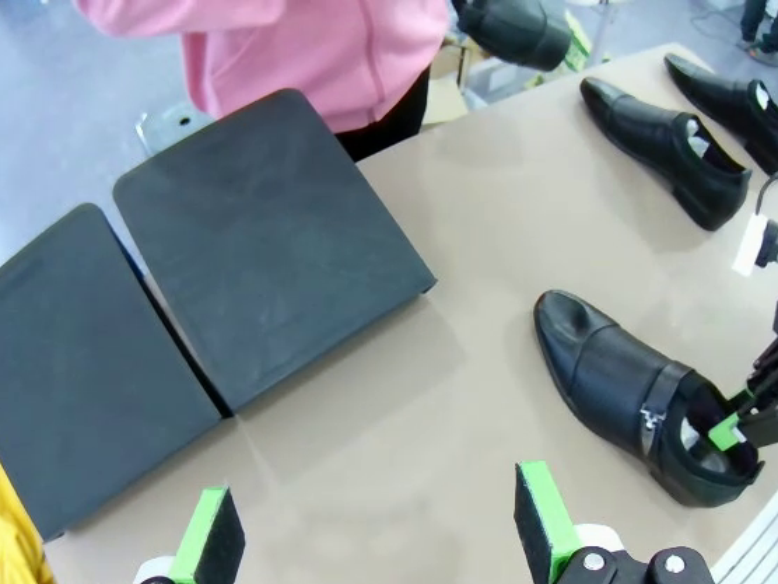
Operator: If the camera pans right, does the black textured shoe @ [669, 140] leave the frame earlier or later than whatever is at the centre right now?
Robot: Later.
Operator: Pushing the black textured shoe from its right side in the image, would it travel toward the edge or the middle of the photo?
Robot: The middle.
